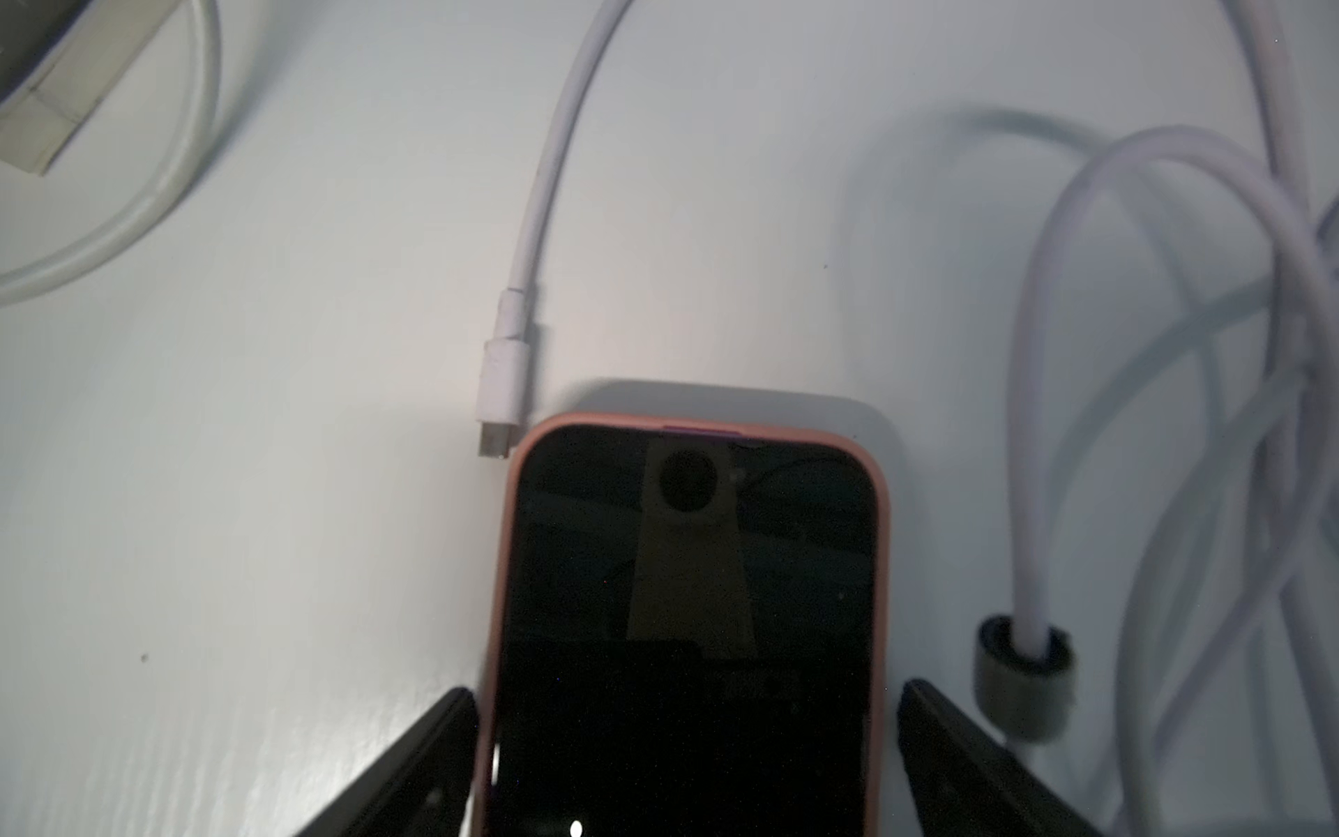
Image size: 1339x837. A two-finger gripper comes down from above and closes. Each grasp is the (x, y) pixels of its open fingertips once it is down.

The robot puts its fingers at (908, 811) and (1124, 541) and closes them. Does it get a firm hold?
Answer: Yes

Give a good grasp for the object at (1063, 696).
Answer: [[939, 772], [1077, 561]]

